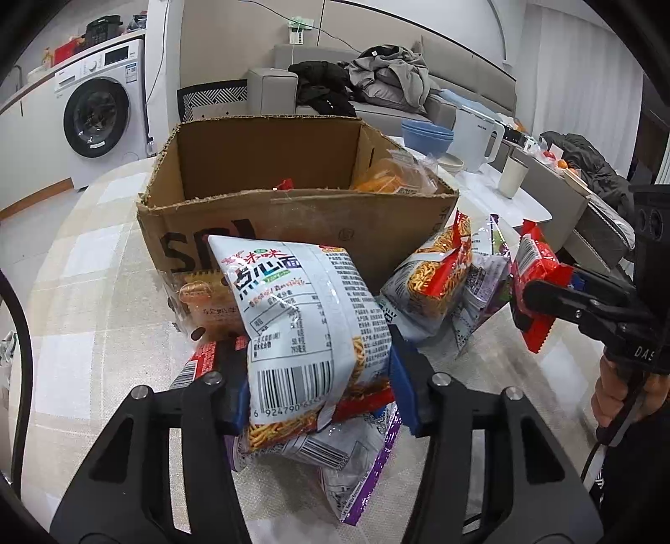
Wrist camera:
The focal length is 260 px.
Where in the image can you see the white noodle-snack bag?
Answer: (302,318)
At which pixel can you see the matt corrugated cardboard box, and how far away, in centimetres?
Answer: (268,218), 13.8 centimetres
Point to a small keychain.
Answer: I don't see the small keychain anywhere in the frame.
